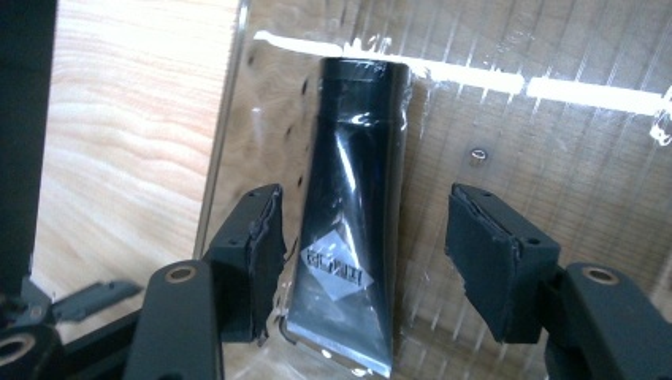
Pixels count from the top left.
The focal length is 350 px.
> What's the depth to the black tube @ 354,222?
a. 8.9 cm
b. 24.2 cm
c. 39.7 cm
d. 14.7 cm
d.
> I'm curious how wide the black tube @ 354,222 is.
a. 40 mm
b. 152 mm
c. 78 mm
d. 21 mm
a.
